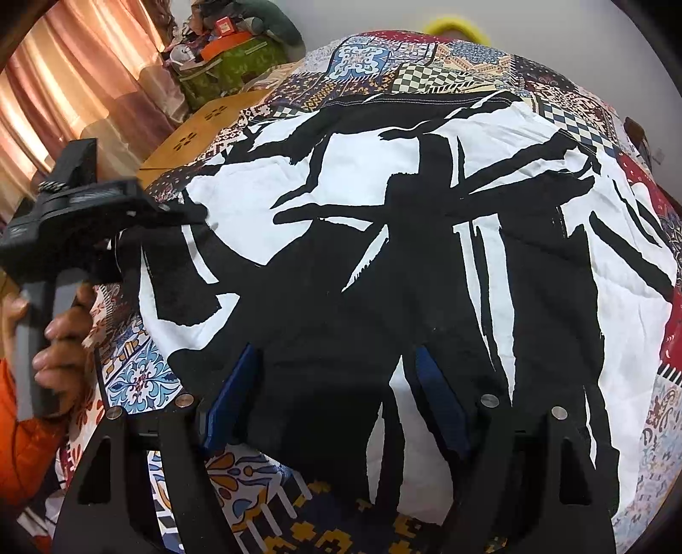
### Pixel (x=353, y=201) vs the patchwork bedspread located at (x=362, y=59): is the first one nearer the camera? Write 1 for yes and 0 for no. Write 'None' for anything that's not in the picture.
1

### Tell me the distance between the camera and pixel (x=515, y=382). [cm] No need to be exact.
8 cm.

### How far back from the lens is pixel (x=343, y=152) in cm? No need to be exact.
17 cm.

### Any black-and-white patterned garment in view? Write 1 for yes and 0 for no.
1

